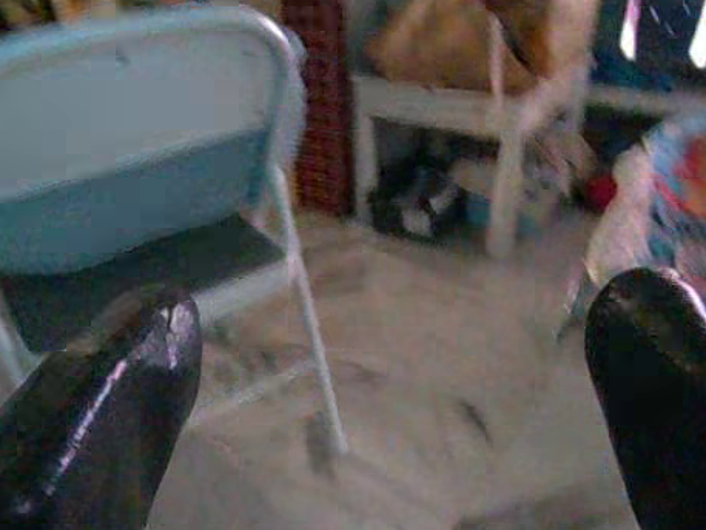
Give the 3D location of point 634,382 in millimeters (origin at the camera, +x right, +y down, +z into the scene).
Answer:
(39, 16, 87)

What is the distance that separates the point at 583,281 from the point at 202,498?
30.50 inches

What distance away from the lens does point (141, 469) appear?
77 millimetres

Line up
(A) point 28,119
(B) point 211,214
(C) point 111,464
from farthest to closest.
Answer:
(B) point 211,214
(A) point 28,119
(C) point 111,464

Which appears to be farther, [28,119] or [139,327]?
[28,119]

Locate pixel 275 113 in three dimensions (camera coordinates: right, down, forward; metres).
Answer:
(-0.100, -0.194, 0.809)

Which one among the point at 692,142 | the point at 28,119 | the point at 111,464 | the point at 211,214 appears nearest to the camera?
the point at 111,464

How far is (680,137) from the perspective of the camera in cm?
137.6

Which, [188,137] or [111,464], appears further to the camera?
[188,137]

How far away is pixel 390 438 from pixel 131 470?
103.6 centimetres

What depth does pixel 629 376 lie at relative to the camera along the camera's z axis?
8.8cm

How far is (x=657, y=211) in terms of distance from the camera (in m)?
1.279

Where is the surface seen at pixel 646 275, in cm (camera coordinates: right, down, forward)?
(4.4, 0.2, 9.5)

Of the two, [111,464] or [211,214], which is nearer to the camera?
[111,464]

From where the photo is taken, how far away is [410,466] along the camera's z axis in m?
1.015

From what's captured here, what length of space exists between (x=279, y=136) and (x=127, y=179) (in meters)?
0.211

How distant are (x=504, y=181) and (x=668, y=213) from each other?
35.4 centimetres

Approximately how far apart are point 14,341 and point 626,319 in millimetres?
783

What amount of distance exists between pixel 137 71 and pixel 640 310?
2.088 feet

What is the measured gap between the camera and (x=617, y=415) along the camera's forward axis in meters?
0.091

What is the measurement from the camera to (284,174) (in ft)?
2.941

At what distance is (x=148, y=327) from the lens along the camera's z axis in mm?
82

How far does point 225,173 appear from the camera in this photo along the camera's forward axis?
0.855 metres
